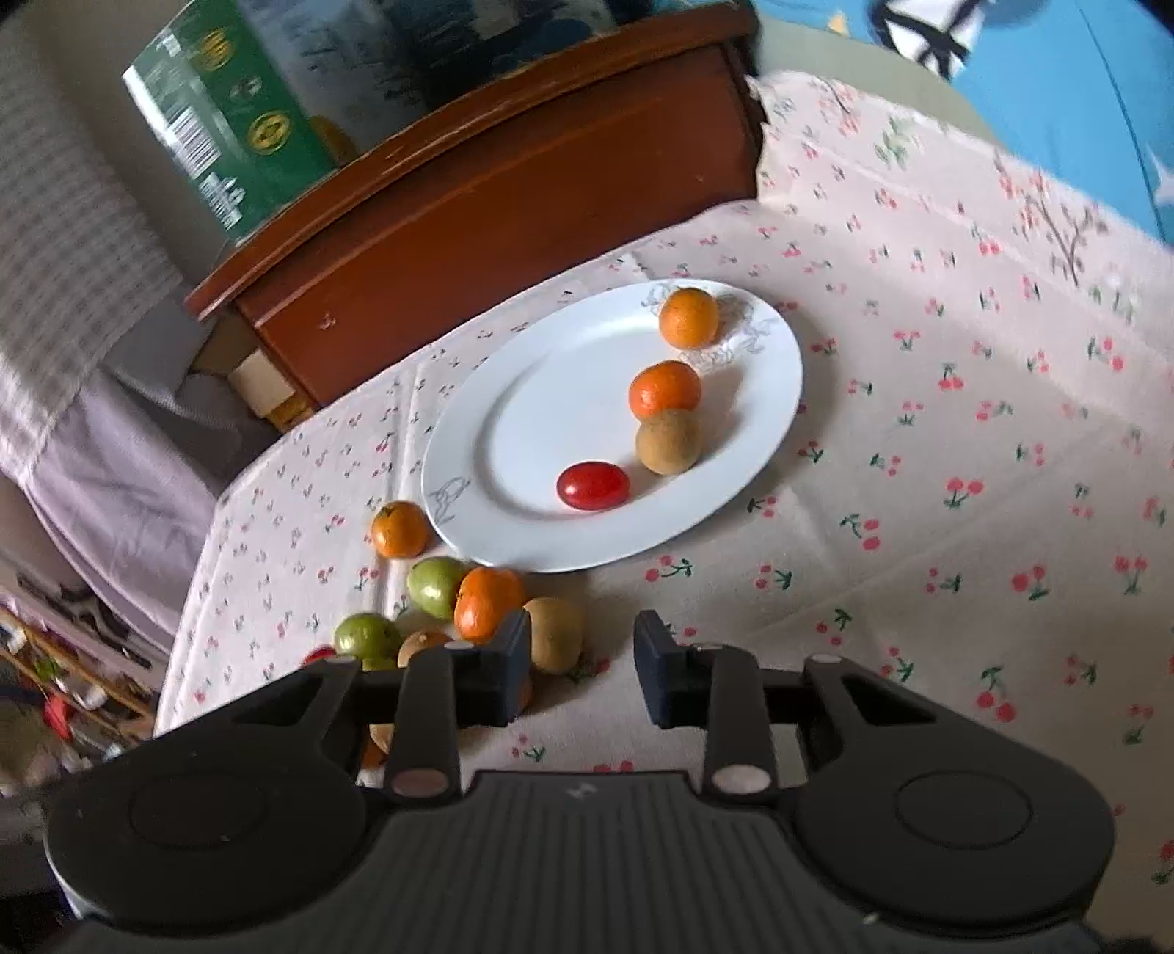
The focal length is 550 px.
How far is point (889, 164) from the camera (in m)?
0.219
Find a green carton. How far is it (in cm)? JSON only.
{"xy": [234, 150], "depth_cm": 27.6}
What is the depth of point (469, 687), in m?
0.095
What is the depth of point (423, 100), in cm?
48.7
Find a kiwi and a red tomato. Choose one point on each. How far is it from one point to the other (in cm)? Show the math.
Kiwi: pixel (670, 435), depth ≈ 21.5 cm
Red tomato: pixel (593, 485), depth ≈ 22.5 cm
Difference across the image ≈ 3.6 cm
Depth difference = 22.5 - 21.5 = 1.0 cm
Total distance = sqrt(difference across the image^2 + depth difference^2) = sqrt(3.6^2 + 1.0^2) = 3.7 cm
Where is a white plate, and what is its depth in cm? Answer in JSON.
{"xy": [544, 405], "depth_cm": 30.2}
